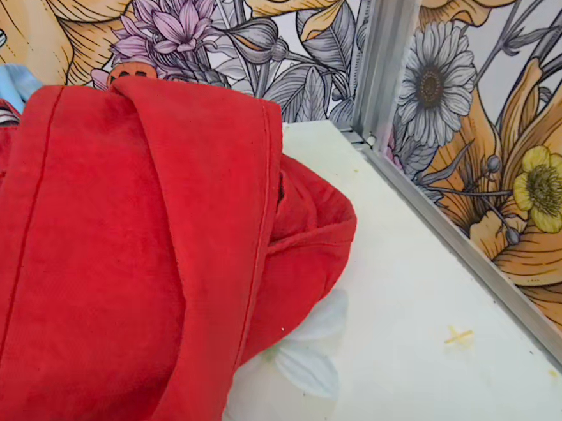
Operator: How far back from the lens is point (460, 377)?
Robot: 27 centimetres.
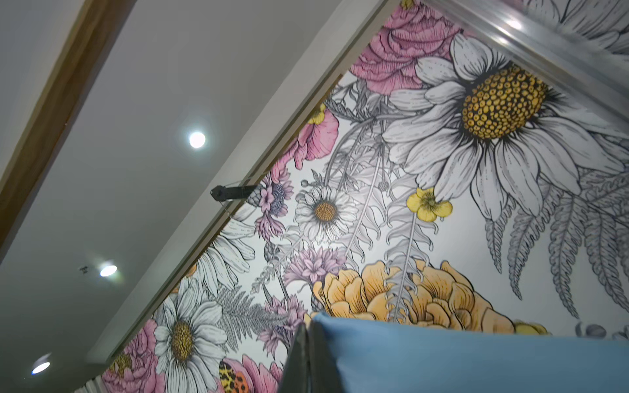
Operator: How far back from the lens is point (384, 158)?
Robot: 42 centimetres.
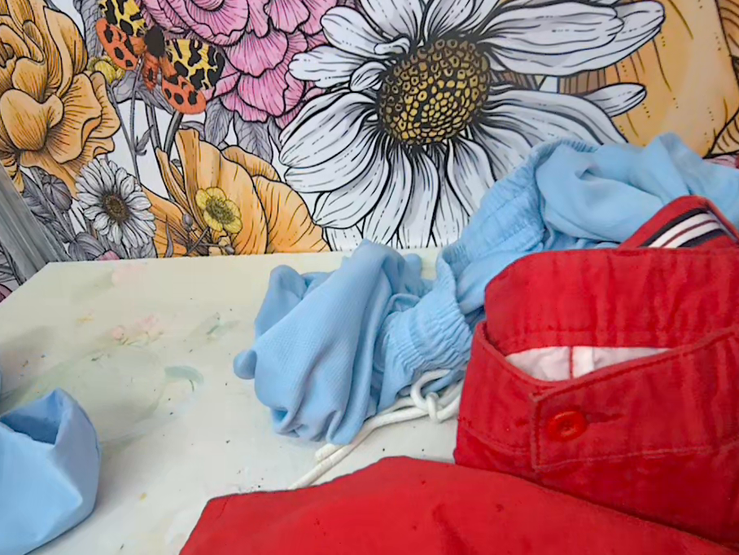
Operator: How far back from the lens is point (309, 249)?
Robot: 64 centimetres.
